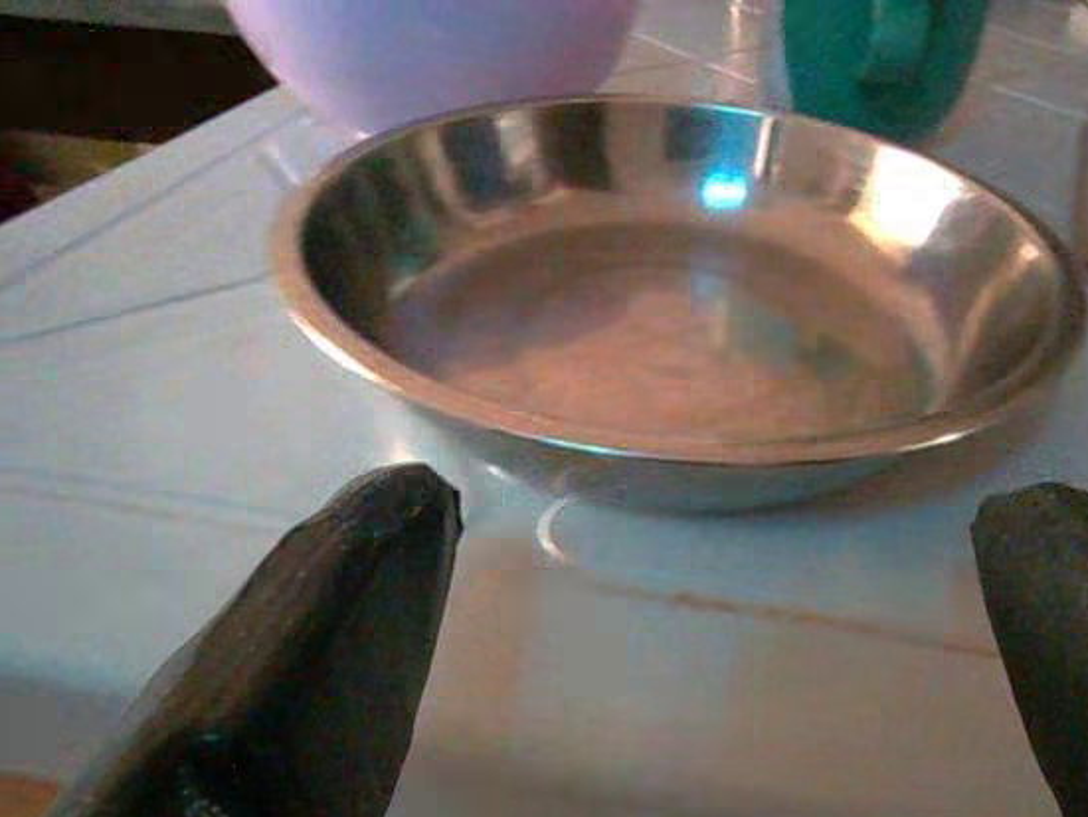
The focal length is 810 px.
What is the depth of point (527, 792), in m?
0.111
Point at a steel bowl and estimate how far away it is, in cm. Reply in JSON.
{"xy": [659, 305], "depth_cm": 20.0}
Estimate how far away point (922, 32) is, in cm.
24.2
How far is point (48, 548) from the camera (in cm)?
13.2
